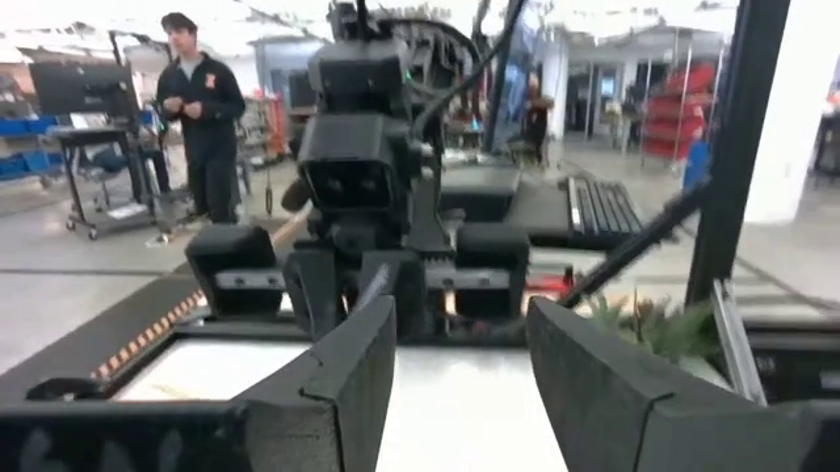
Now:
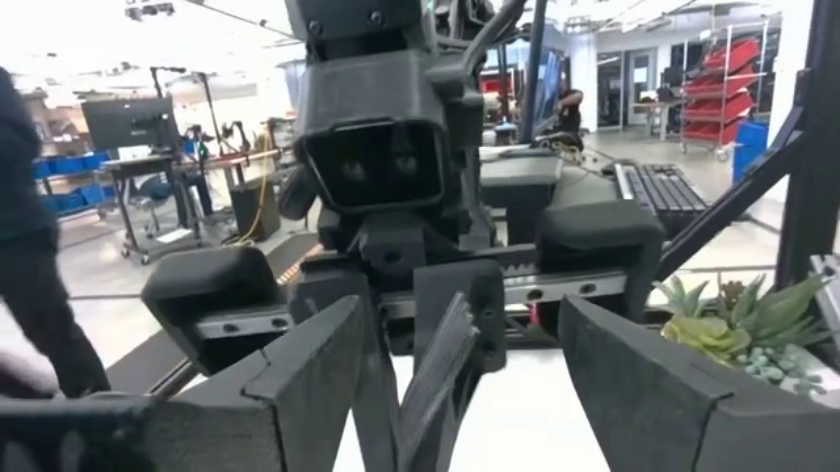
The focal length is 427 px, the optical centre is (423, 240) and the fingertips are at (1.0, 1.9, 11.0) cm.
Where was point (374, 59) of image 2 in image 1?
[355, 118]
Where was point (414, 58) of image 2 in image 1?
[380, 119]
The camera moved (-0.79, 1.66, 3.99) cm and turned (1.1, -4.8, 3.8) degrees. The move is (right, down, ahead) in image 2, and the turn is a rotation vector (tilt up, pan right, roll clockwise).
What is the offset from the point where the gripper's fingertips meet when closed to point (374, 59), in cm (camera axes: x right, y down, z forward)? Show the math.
Match in image 1: (355, 118)
Lens distortion: small
Without the rotation = (355, 118) rotated by (-1.1, 4.8, -3.8) degrees = (384, 132)
Disparity in y = 132 - 59 = 73 px
Pixels from centre = 132 - 240 = -108 px
Depth = (focal length × move down - pixels from centre × move ahead) / disparity = (427 × 1.66 - (-108) × 3.99) / 73 = (708.82 - (-430.92)) / 73 = 1139.74 / 73 = 15.6 cm
Right of the camera = (x - centre x) × depth / focal length = (374 - 423) × 15.6 / 427 = -1.8 cm
Down from the camera = (y - centre y) × depth / focal length = (59 - 240) × 15.6 / 427 = -6.6 cm
From the fingertips = (right, down, depth) - fingertips = (-1.8, -6.6, 15.6) - (1.0, 1.9, 11.0) = (-2.8, -8.5, 4.6) cm
Between the fingers? no
